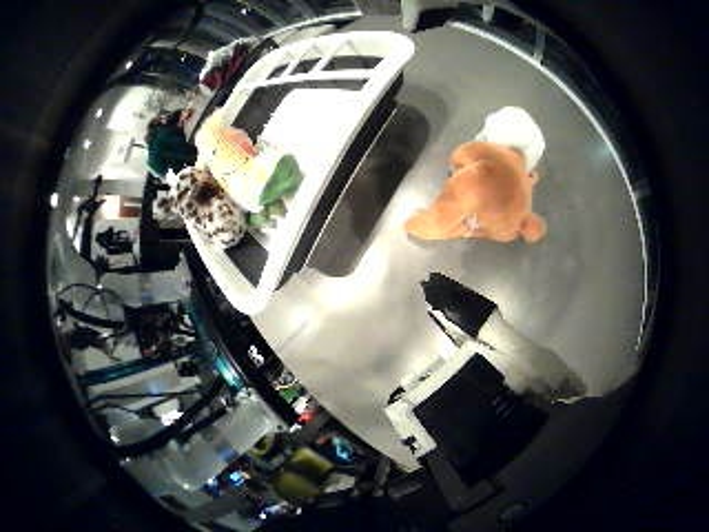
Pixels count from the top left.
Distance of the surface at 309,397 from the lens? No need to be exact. Roughly 105 cm
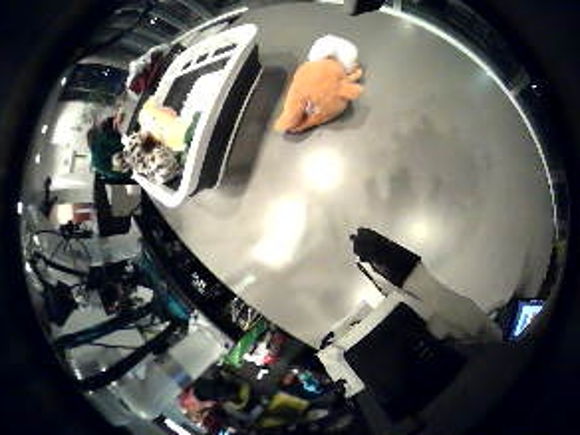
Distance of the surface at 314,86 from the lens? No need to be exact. Roughly 16 cm
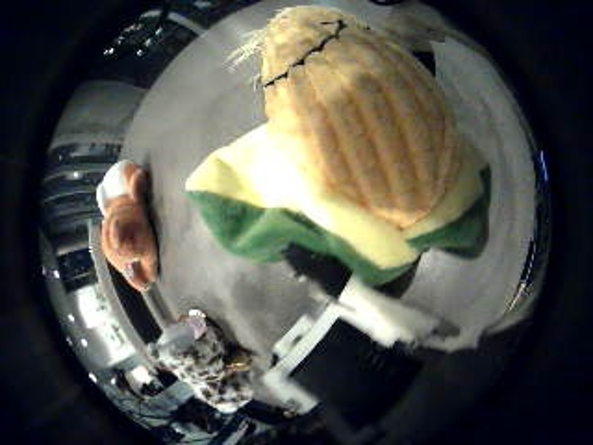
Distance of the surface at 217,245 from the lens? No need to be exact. Roughly 11 cm
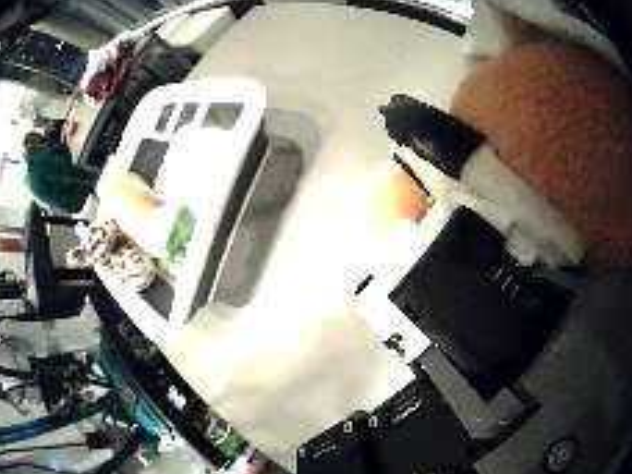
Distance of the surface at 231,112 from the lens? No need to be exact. Roughly 27 cm
